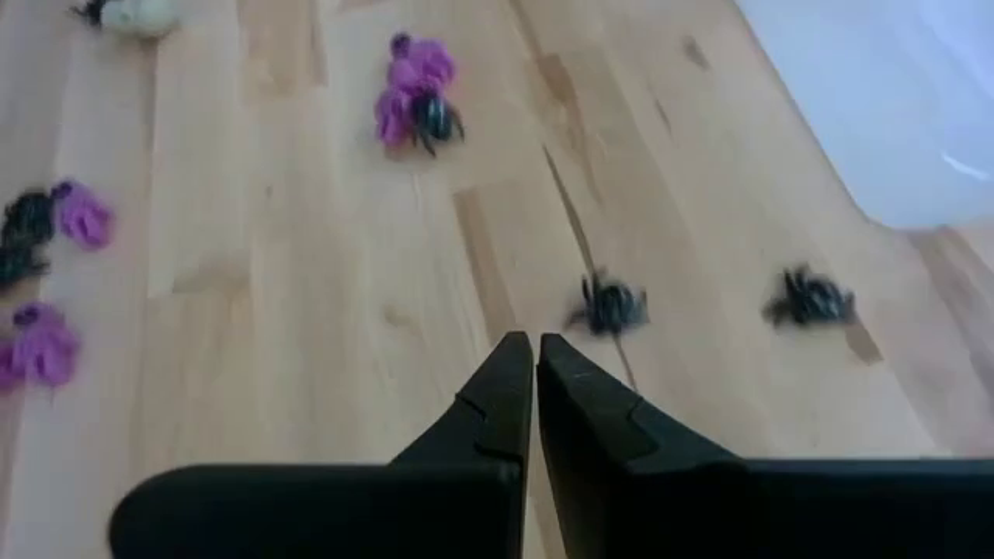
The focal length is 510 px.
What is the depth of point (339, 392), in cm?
18.3
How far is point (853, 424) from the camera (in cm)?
16.5
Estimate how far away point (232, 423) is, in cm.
18.1
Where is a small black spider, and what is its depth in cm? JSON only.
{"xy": [437, 117], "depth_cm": 21.7}
